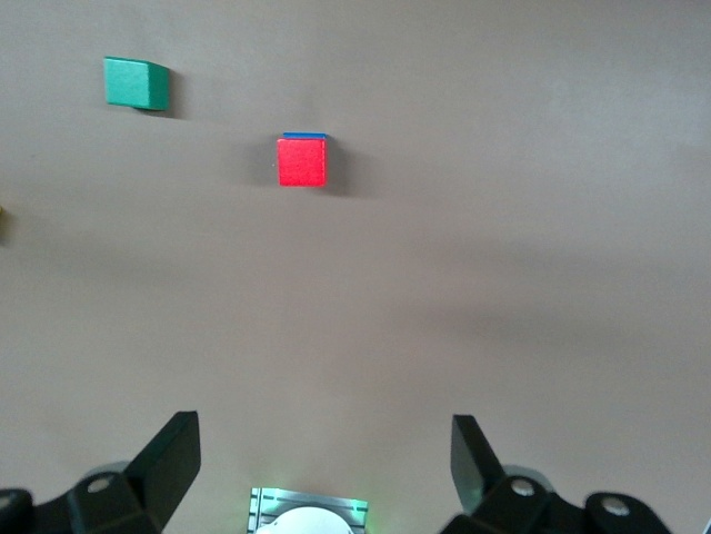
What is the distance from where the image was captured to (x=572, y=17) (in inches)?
19.60

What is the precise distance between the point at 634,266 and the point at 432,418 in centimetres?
36.3

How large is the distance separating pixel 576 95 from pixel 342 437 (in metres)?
0.581

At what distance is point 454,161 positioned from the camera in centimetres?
54.8

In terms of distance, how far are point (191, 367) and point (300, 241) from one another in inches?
10.13

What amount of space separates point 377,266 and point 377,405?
0.727ft

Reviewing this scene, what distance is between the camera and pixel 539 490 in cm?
10.4

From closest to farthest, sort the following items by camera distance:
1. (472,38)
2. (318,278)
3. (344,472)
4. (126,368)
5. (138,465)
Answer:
(138,465) → (472,38) → (318,278) → (126,368) → (344,472)

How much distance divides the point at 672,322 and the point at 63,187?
2.825 feet

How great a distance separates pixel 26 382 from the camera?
64.9cm

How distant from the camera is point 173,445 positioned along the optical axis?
0.419 feet

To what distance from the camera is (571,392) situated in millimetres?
648

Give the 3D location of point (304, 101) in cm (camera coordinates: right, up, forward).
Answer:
(-6.6, 20.5, 52.8)

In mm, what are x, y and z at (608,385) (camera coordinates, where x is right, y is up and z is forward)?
(377, -176, 644)

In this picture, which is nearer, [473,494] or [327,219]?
[473,494]

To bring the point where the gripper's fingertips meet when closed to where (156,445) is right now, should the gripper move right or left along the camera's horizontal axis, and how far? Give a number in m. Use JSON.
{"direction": "left", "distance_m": 0.048}

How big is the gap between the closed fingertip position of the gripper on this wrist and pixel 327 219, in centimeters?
42.8

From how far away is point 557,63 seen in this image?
0.513 metres

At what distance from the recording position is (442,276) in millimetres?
594

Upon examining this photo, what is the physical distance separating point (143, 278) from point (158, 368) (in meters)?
0.142

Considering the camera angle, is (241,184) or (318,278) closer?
(241,184)

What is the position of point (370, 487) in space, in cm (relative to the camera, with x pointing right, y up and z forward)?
(2.0, -36.0, 70.4)

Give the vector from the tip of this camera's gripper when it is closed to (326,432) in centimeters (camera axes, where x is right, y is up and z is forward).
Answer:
(-4.0, -19.6, 50.8)

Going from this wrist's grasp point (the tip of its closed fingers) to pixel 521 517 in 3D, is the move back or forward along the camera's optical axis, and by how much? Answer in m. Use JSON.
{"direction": "back", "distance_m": 0.069}

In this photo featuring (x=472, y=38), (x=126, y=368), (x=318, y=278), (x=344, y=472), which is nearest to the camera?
(x=472, y=38)

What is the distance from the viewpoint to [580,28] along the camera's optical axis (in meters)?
0.501
